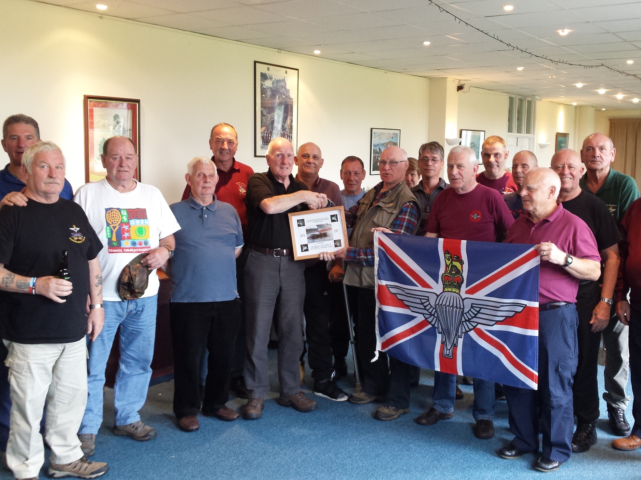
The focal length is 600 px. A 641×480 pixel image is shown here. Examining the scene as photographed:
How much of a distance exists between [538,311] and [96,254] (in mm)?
2257

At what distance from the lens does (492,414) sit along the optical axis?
3614 mm

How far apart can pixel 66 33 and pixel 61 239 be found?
3.68m

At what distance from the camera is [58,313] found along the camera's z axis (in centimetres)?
288

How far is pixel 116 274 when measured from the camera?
3292 mm

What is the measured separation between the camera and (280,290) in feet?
12.7

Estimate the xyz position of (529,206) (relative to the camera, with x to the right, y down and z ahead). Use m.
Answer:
(1.07, -0.17, 3.04)

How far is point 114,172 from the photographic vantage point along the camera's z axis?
3.28 meters

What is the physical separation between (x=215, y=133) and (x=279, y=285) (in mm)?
1396

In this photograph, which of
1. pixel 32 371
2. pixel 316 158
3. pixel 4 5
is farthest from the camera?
pixel 4 5

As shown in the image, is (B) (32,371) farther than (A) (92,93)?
No

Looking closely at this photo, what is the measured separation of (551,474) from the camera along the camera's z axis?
3086 mm

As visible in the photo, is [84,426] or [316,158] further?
[316,158]

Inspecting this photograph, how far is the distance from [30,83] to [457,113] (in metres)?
7.91

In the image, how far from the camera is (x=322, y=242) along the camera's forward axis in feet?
12.9

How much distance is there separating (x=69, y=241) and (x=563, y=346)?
250 centimetres

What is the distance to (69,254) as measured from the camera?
292cm

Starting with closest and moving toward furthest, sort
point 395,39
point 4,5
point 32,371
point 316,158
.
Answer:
point 32,371, point 316,158, point 4,5, point 395,39

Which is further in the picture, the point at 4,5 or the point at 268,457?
the point at 4,5

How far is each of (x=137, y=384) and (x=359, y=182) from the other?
2161 millimetres

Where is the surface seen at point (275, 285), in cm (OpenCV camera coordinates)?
(-28, 29, 385)

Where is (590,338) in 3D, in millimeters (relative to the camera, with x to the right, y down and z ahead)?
(1509, 549, 3294)

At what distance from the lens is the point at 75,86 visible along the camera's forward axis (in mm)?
5901
